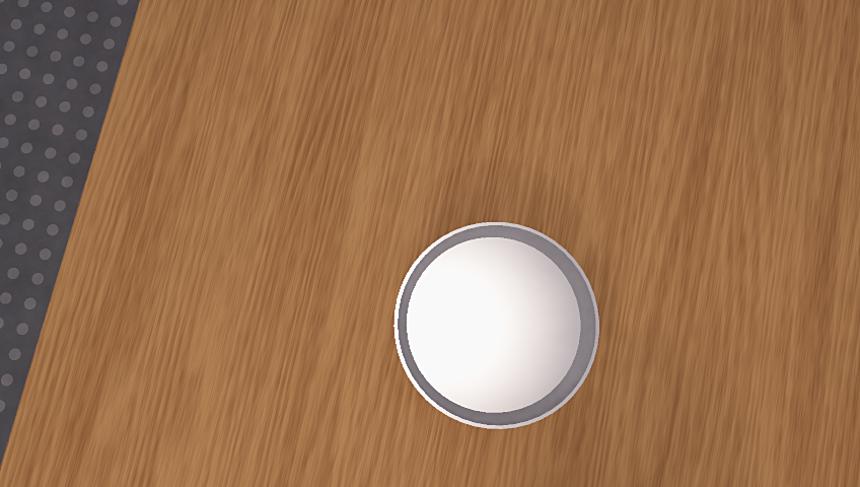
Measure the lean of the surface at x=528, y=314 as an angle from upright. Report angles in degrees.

Approx. 90°

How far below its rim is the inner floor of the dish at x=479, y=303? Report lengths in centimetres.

Approx. 1.5 centimetres

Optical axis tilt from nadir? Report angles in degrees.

Approx. 8°

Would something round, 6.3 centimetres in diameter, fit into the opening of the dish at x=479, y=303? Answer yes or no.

Yes

